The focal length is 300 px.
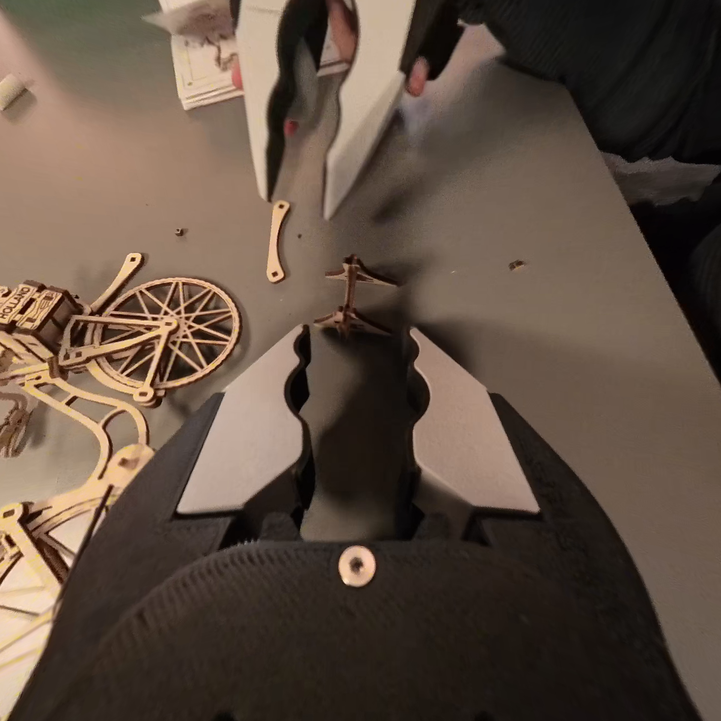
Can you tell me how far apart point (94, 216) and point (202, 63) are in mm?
138

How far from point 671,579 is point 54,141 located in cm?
42.5

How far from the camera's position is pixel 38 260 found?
0.601 ft

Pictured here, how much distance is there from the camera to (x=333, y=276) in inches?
6.51

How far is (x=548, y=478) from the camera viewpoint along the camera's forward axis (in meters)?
0.07

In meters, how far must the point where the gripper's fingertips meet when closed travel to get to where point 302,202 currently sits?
0.10

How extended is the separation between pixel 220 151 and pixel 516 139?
192mm

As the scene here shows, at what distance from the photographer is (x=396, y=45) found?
118mm

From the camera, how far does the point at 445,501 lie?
0.07 metres

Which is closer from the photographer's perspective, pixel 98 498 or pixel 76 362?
pixel 98 498

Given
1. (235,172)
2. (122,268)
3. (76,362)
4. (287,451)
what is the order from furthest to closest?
(235,172), (122,268), (76,362), (287,451)

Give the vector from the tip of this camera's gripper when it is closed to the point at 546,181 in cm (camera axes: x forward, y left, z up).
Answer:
(2.7, -11.0, 9.1)

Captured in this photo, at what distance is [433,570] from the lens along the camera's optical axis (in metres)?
0.05

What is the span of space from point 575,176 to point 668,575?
20.3 cm

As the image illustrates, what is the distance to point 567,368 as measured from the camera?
146 mm

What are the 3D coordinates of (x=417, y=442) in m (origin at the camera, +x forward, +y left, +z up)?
(0.077, -0.015, -0.021)

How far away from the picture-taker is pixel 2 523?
0.339ft

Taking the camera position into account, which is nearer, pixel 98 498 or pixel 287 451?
pixel 287 451

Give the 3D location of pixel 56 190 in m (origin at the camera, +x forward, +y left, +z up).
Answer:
(0.199, 0.200, 0.112)

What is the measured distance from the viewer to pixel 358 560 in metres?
0.05

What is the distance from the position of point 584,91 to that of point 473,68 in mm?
76

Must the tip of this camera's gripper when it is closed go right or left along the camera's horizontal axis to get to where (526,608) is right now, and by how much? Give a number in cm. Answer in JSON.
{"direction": "right", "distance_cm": 2.5}

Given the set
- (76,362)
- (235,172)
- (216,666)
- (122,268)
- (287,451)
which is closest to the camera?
(216,666)

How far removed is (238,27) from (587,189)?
19.4cm

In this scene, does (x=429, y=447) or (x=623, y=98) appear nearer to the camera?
(x=429, y=447)

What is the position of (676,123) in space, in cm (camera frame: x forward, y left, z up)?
(21.3, -22.3, 16.7)

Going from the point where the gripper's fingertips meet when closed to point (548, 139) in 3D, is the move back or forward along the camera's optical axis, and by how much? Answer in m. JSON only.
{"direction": "forward", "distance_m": 0.037}
